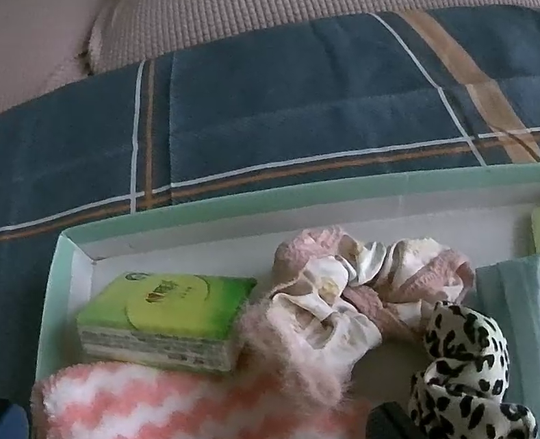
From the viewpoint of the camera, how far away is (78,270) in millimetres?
198

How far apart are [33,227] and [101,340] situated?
131mm

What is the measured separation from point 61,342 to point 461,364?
16.5 centimetres

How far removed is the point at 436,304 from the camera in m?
0.146

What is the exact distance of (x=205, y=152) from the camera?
0.245 meters

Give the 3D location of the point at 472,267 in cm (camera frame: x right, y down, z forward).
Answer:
(9.7, 1.9, 18.3)

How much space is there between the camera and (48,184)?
0.836 ft

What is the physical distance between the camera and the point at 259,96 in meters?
0.267

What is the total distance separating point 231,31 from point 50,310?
0.932 ft

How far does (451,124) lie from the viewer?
0.236m

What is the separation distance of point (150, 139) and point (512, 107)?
239mm

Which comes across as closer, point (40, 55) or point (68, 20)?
point (40, 55)

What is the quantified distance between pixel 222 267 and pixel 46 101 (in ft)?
0.781

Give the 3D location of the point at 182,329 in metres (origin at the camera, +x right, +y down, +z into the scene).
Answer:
(-0.030, 0.038, 0.141)

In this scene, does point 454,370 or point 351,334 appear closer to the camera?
point 454,370

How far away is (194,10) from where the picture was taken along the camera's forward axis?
37.6 cm

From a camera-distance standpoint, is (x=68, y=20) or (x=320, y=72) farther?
(x=68, y=20)

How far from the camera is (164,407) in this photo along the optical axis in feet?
0.462

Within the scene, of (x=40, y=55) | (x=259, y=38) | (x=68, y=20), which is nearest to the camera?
(x=259, y=38)

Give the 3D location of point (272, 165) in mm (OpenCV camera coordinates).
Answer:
(2, -30, 233)

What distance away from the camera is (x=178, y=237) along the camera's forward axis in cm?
20.4

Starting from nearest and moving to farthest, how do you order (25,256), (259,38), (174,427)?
(174,427)
(25,256)
(259,38)

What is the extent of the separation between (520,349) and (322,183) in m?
0.107
